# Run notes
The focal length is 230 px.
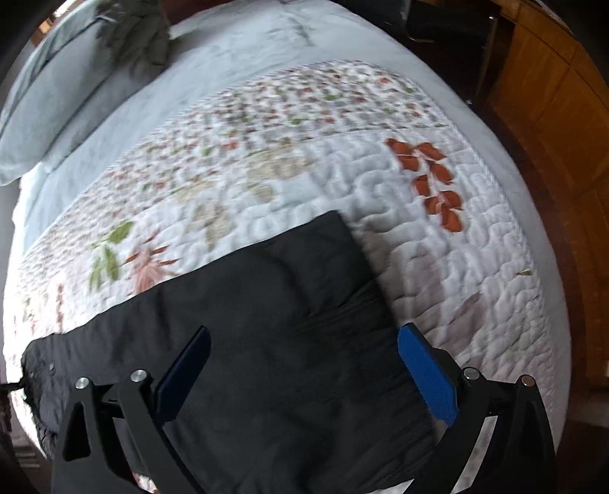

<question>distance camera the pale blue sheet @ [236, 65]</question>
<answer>283 mm</answer>
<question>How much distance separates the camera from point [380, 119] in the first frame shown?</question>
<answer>195 mm</answer>
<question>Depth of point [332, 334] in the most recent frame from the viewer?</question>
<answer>132 mm</answer>
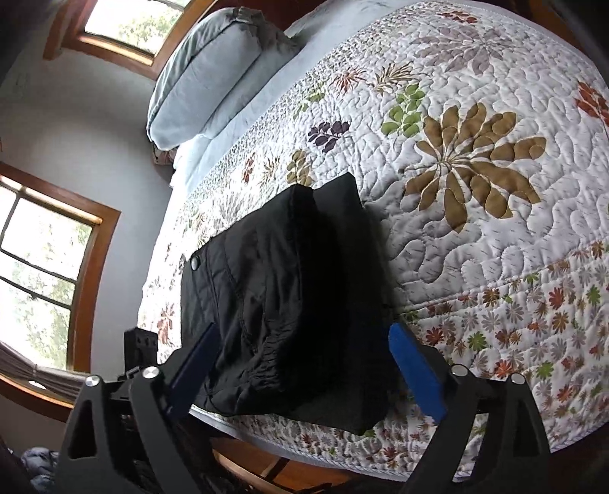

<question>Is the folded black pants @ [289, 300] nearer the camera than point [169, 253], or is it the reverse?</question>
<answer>the folded black pants @ [289, 300]</answer>
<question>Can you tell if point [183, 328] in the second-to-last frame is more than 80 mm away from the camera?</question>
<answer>yep</answer>
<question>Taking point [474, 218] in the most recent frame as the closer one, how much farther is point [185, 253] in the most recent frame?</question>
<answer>566 mm</answer>
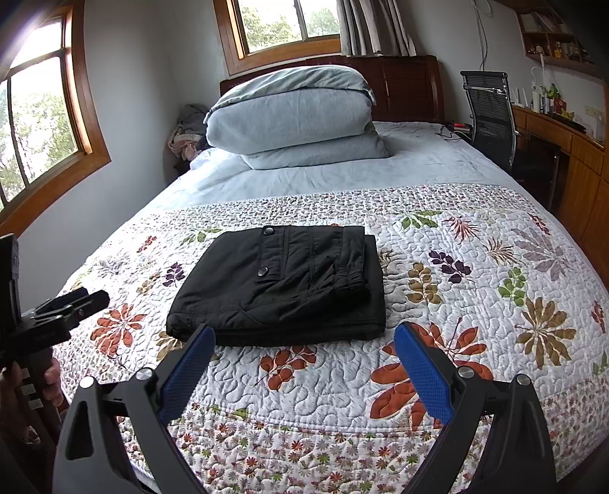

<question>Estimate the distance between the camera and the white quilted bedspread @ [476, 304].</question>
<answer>293 mm</answer>
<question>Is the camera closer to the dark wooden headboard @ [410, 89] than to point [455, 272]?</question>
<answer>nope</answer>
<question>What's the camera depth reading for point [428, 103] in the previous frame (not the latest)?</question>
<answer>196 mm</answer>
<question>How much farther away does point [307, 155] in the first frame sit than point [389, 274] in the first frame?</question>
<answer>40 mm</answer>
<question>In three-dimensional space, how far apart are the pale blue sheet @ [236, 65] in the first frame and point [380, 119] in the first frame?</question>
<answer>283 mm</answer>
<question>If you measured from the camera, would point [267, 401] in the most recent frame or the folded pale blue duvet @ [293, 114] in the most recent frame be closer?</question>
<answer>point [267, 401] in the most recent frame</answer>
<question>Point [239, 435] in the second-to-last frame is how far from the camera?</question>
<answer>321 mm</answer>
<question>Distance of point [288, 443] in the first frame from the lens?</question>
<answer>119 mm</answer>
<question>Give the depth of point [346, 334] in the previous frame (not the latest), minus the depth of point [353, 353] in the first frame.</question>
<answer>38 mm</answer>
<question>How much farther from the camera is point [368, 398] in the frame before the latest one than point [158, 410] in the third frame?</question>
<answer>88 mm</answer>
